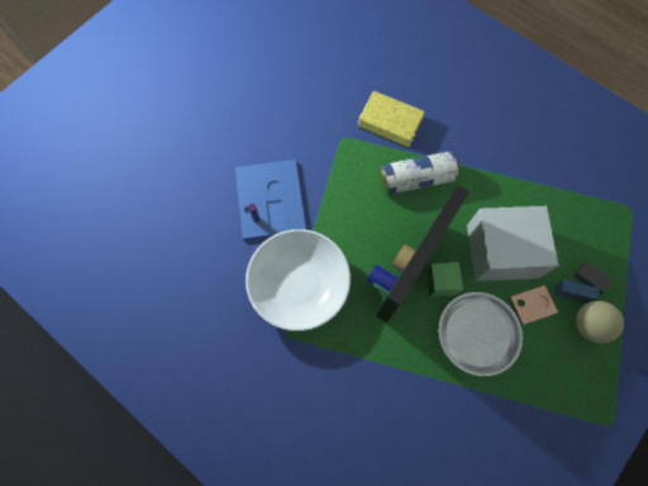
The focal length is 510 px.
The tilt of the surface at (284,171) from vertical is 90°.
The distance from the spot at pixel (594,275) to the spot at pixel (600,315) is 0.094 m.
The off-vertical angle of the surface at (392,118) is 90°.
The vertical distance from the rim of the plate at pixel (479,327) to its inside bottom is 0.013 m.
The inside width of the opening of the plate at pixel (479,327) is 0.128 m.
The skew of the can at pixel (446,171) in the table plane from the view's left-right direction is 13°.
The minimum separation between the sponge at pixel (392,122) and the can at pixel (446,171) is 0.038 m.
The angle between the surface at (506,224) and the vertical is 90°.
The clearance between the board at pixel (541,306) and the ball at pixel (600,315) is 0.027 m.
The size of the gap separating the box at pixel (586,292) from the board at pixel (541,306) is 0.009 m.
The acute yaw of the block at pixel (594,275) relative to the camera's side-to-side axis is 41°.
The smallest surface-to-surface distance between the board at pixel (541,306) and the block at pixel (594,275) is 0.057 m.
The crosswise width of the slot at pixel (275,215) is 0.028 m.
